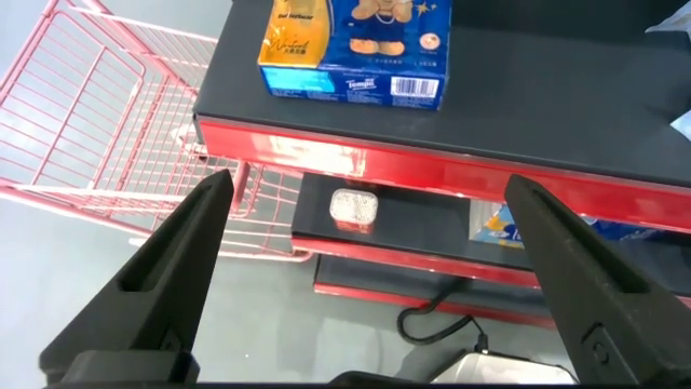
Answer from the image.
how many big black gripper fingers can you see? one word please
two
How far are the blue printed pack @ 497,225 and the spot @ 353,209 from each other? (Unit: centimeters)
Approximately 25.4 cm.
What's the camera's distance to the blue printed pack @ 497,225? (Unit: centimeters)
That's 60.5 cm.
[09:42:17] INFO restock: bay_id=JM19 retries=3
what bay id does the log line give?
the bay id in the log is JM19.
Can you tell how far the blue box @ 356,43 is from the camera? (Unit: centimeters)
I'd say 30.5 cm.
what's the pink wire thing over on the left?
it looks like a pink wire shopping cart.
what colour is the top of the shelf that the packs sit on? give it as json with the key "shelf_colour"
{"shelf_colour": "black"}
